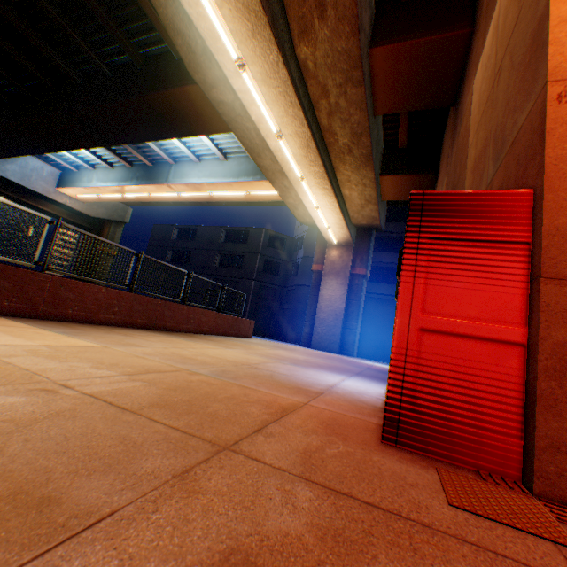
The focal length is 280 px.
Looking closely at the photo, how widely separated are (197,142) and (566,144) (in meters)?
15.4

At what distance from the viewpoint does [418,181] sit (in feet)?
38.2

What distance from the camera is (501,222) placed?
2.14 metres

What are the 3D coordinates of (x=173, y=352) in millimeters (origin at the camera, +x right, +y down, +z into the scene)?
(-1828, 1138, 4699)

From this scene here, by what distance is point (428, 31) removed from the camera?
646 cm

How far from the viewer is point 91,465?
1143mm

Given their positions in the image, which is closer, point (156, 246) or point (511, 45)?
point (511, 45)

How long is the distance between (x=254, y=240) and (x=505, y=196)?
30.5 metres

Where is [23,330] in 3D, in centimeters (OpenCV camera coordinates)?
(-371, 68, 405)

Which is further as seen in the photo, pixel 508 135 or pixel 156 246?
pixel 156 246

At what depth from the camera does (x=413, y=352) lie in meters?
2.16

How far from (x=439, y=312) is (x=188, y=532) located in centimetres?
203

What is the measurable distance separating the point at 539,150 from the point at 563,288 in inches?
40.8

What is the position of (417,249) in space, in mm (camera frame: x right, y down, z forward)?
(1094, -278, 2311)

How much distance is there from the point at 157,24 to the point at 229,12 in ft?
17.0

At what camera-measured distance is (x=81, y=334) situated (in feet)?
15.6

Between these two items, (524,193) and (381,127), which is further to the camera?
(381,127)

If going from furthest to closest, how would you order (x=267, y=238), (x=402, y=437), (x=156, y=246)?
(x=156, y=246) → (x=267, y=238) → (x=402, y=437)

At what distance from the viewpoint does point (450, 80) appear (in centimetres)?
724

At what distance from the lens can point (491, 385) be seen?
195 cm

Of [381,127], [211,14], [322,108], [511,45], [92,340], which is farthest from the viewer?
[381,127]

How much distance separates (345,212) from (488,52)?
29.4 feet

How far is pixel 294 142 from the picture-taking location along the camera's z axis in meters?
8.45
